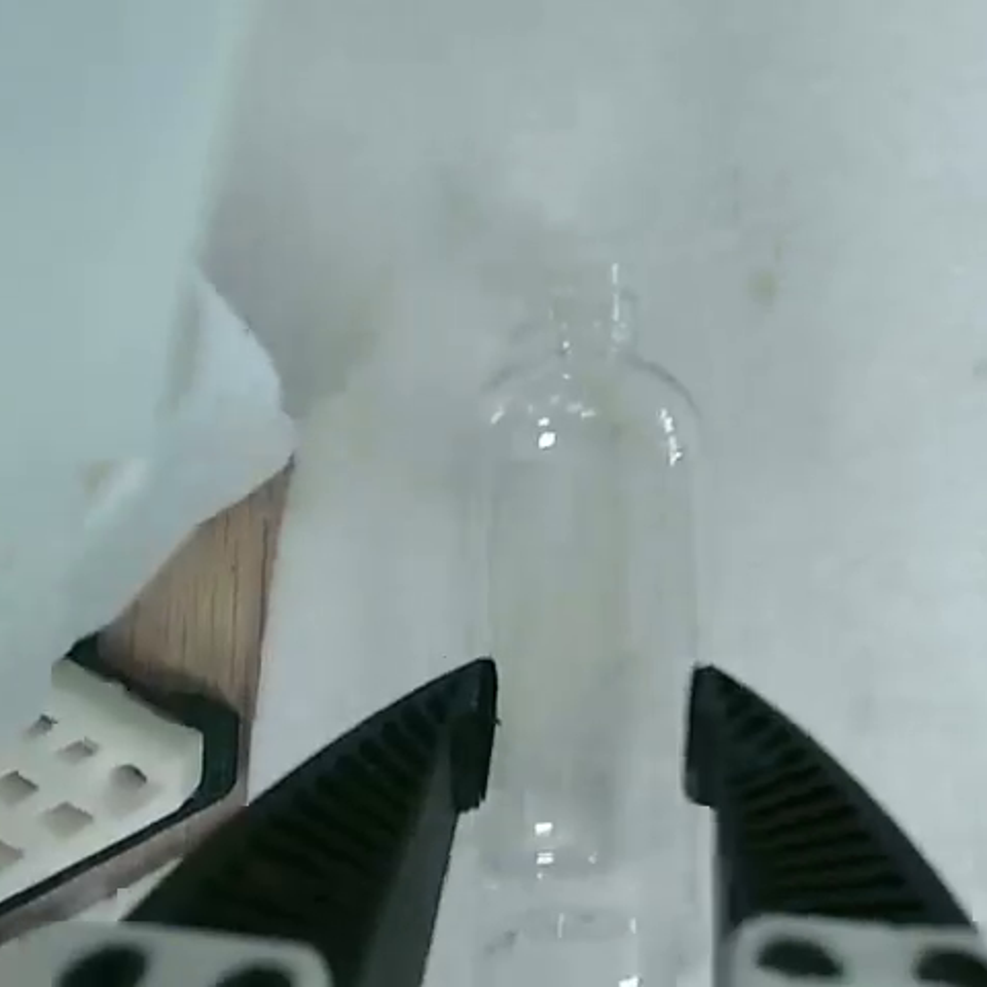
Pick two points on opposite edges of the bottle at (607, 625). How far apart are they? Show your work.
Physical size ≈ 3.6 cm
Opposite edges: (480, 627), (696, 625)
Size in pixels = √((696 − 480)² + (627 − 625)²) = 216 px
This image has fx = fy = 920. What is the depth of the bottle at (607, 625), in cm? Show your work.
Depth = focal length × physical size / size in pixels = 920 × 3.6 / 216 = 15.3 cm
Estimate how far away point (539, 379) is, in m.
0.15
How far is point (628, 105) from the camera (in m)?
0.14
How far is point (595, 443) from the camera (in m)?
0.15
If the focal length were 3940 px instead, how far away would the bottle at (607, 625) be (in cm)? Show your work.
Depth = focal length × physical size / size in pixels = 3940 × 3.6 / 216 = 65.7 cm
